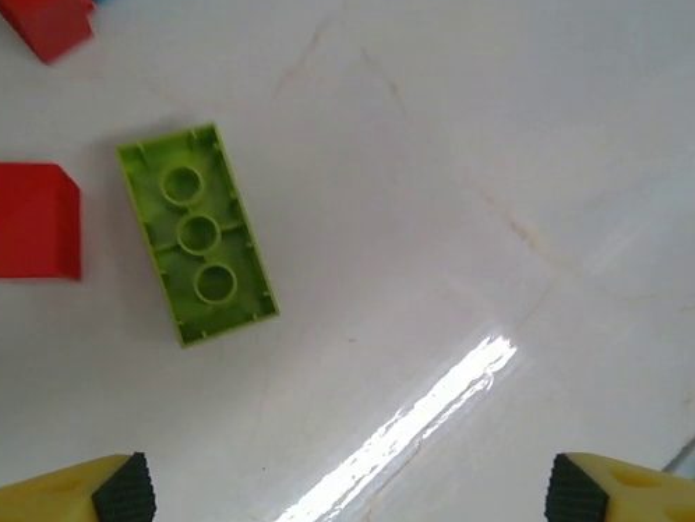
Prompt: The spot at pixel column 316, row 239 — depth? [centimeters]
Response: 19.8cm

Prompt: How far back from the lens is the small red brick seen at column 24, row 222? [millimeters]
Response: 145mm

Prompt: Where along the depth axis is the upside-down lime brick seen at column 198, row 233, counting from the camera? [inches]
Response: 6.8in

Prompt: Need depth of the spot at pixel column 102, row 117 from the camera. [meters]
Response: 0.182m

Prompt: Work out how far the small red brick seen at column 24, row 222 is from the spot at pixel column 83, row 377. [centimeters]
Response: 5.5cm

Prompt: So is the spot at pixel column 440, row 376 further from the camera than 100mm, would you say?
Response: yes

